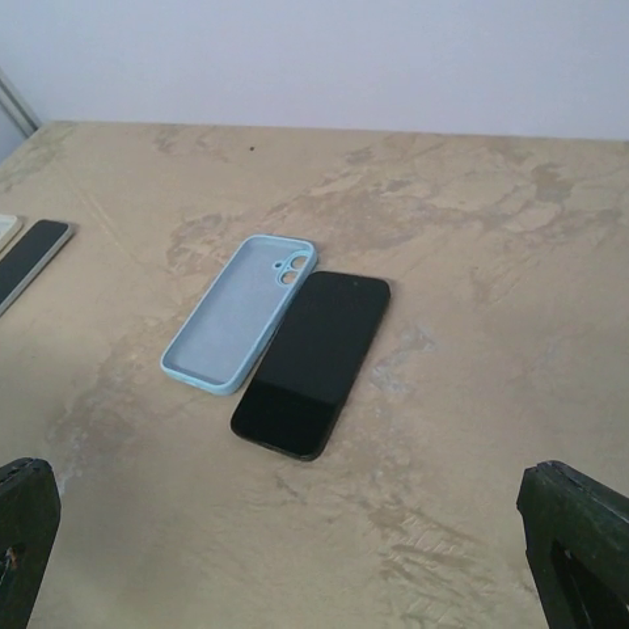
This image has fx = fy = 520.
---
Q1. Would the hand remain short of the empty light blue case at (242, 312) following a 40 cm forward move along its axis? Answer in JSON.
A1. {"value": false}

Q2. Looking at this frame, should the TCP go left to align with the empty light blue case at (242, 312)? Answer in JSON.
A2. {"value": true}

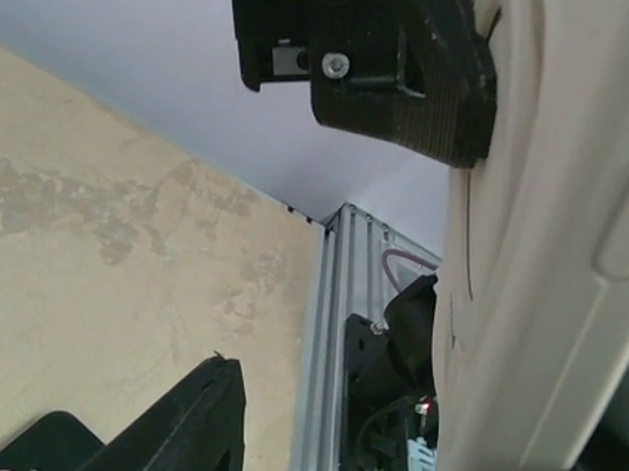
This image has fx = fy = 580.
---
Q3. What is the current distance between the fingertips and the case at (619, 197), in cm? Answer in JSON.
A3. {"value_cm": 6}

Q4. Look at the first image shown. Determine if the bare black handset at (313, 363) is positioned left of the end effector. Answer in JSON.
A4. {"value": false}

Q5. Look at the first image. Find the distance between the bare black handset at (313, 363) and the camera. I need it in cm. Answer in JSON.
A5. {"value_cm": 36}

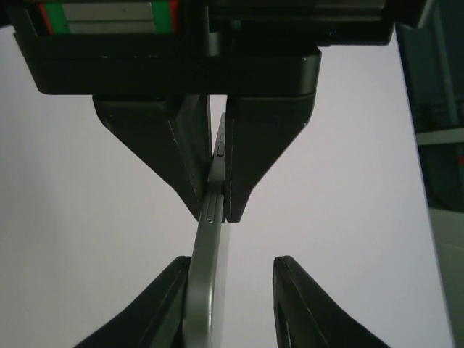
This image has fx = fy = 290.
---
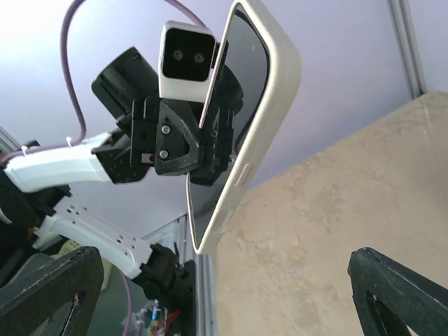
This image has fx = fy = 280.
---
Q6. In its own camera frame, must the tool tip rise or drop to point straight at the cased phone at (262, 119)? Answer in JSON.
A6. {"value": "up"}

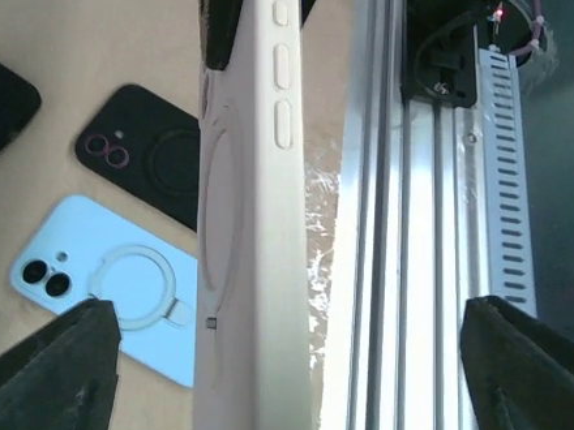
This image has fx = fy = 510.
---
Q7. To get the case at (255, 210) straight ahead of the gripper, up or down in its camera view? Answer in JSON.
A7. {"value": "up"}

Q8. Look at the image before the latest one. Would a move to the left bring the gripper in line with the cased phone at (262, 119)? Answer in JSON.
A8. {"value": false}

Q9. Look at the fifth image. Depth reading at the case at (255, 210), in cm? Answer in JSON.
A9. {"value_cm": 11}

